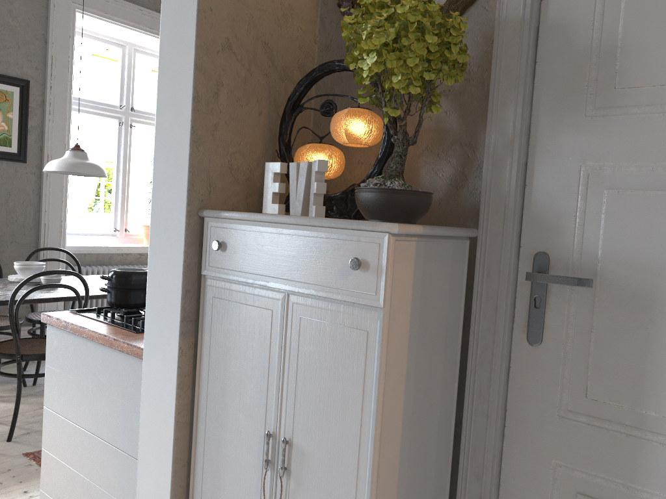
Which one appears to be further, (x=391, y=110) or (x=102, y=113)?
(x=102, y=113)

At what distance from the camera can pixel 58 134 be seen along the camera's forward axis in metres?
4.49

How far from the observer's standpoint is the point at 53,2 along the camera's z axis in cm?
437

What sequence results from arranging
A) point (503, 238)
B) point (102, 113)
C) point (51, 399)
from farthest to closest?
point (102, 113)
point (51, 399)
point (503, 238)

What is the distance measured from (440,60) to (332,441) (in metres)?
0.90

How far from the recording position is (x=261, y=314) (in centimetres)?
143

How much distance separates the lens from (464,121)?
1.55m

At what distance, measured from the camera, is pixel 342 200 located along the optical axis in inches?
60.8

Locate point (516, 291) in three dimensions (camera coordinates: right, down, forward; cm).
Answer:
(40, 11, 144)

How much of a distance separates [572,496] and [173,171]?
51.5 inches

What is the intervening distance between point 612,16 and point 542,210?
460mm

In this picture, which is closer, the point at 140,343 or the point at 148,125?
the point at 140,343

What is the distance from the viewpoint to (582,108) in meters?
1.33

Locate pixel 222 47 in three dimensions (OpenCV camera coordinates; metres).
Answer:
(-0.37, -0.56, 1.59)

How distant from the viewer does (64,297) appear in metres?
3.34

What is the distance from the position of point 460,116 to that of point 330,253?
567 millimetres

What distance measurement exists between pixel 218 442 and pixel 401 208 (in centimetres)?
80

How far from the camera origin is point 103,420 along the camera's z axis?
1925 millimetres

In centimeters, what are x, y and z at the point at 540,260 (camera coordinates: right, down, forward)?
(44, 3, 139)

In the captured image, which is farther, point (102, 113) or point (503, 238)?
point (102, 113)

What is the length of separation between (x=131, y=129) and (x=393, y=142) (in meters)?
4.65

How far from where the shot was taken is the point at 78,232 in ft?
16.7

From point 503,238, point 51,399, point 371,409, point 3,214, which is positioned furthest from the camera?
point 3,214
